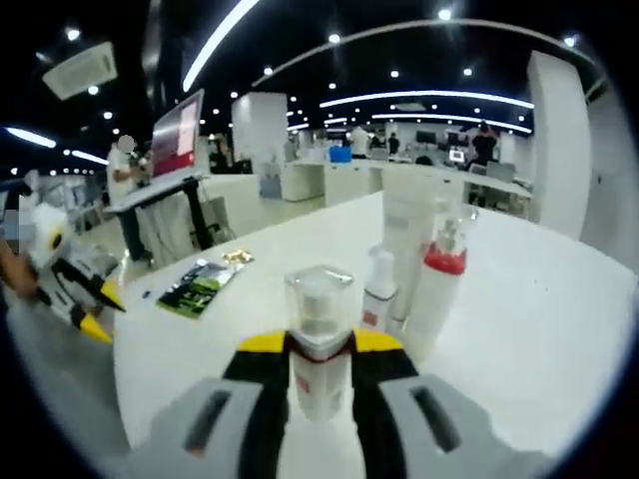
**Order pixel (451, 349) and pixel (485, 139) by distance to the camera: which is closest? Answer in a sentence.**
The closer one is pixel (451, 349).

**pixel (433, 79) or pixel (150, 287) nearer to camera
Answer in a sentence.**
Pixel (150, 287) is closer to the camera.

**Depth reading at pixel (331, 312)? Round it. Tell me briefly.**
Close to 0.09 m.

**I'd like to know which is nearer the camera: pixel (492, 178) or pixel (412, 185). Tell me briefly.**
Looks like pixel (412, 185).

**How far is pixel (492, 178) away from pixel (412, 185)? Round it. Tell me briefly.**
~3.28 m

